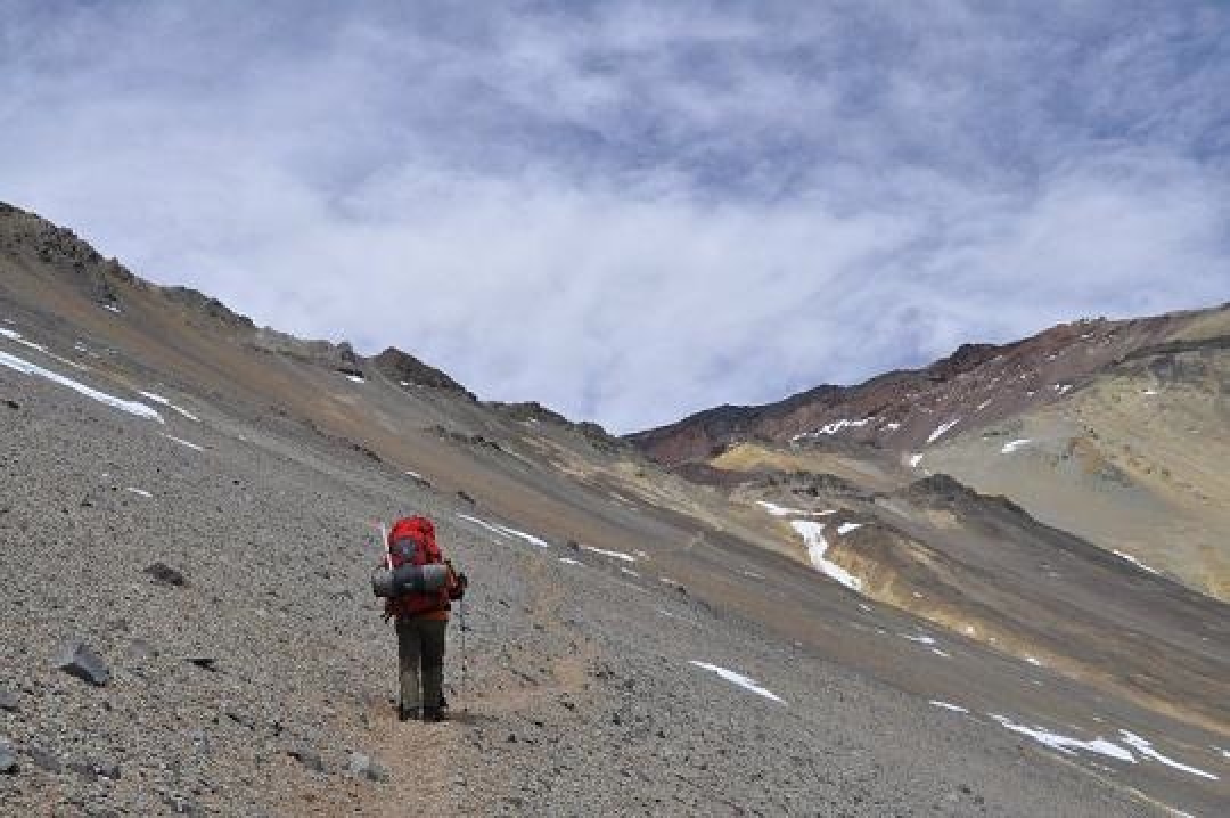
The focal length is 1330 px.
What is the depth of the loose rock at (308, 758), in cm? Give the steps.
Endpoints: (287, 749), (325, 768)
Real size: about 31.9 cm
Apparent size = sqrt((325 - 287)^2 + (768 - 749)^2) = 42 px
Distance from the camera = focal length * real size / apparent size = 1330 * 31.9 / 42 = 1010.2 cm
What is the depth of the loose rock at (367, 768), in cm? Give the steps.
Endpoints: (348, 761), (386, 773)
Real size: about 30.7 cm
Apparent size = sqrt((386 - 348)^2 + (773 - 761)^2) = 40 px
Distance from the camera = focal length * real size / apparent size = 1330 * 30.7 / 40 = 1020.8 cm
